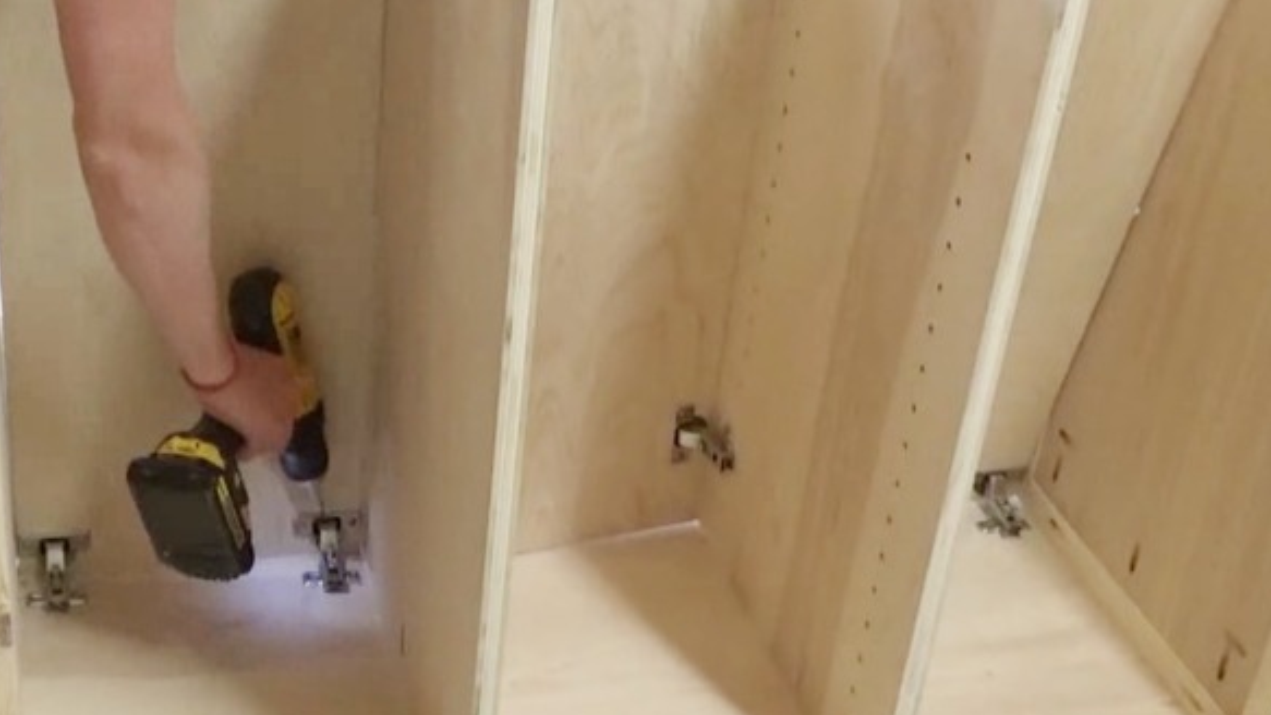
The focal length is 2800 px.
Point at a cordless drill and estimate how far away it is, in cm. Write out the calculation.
Position in the image: (210, 450)
Endpoints: (179, 572), (293, 288)
Apparent size = √((293 - 179)² + (572 - 288)²) = 306 px
True size ≈ 21.4 cm
Depth = focal length × true size / apparent size = 2800 × 21.4 / 306 = 195.8 cm
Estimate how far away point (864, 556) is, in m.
1.961
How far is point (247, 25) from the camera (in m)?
1.962
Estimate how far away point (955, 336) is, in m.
1.812
